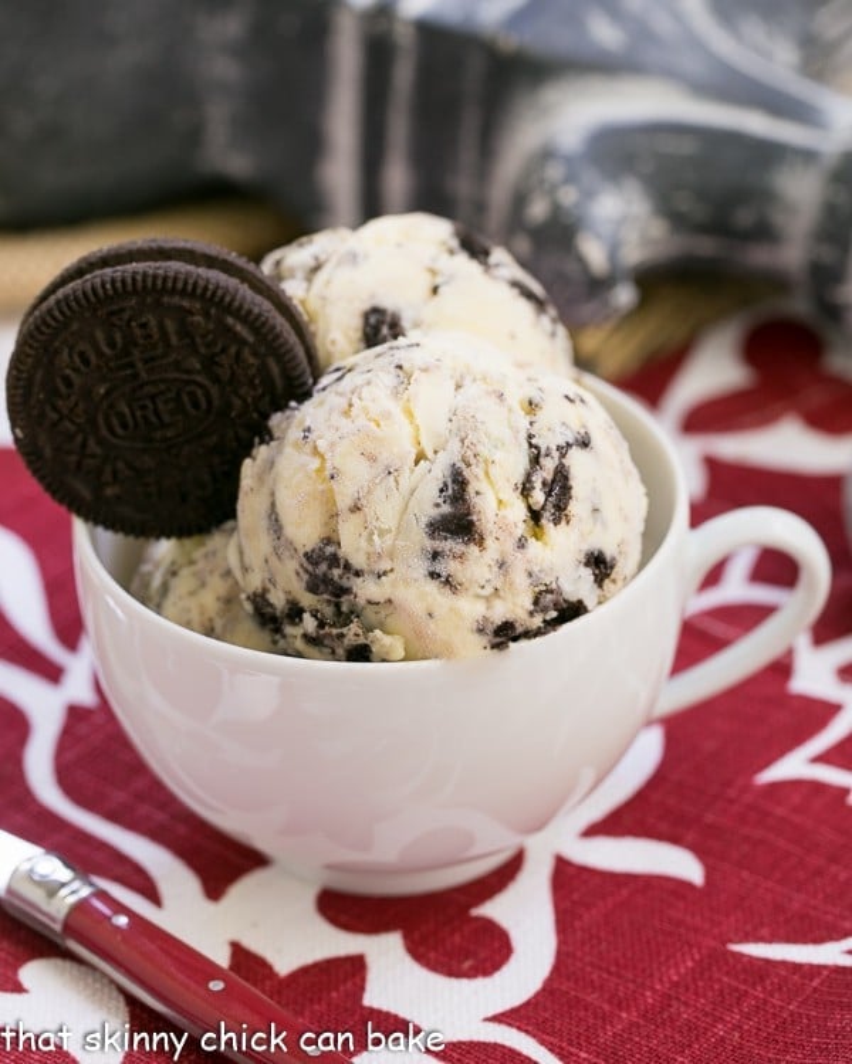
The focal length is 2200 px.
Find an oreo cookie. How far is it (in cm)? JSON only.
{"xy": [152, 383], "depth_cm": 32.4}
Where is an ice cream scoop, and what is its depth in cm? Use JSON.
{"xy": [435, 507], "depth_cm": 30.6}
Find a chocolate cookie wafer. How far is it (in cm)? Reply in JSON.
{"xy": [192, 260], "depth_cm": 32.9}
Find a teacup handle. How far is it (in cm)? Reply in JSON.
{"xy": [773, 626], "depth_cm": 35.1}
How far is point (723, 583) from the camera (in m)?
0.412
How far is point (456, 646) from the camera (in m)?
0.305
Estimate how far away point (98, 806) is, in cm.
35.7
